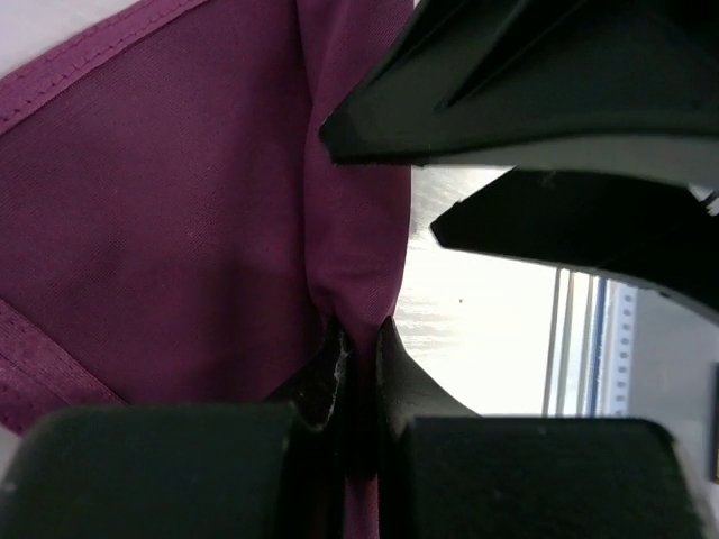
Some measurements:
How far away does the napkin at (170, 225) sit from the point where this was shot? Tell me briefly. It's roughly 11.5 cm from the lens.
What is the distance between the camera and point (376, 163)? Tell me briefly. Looks like 10.3 cm.
Guess how far point (226, 231) is from the lens. Tell me briefly. About 12.6 cm.
Depth reading at point (652, 30)? Tell me briefly. About 7.1 cm from the camera.
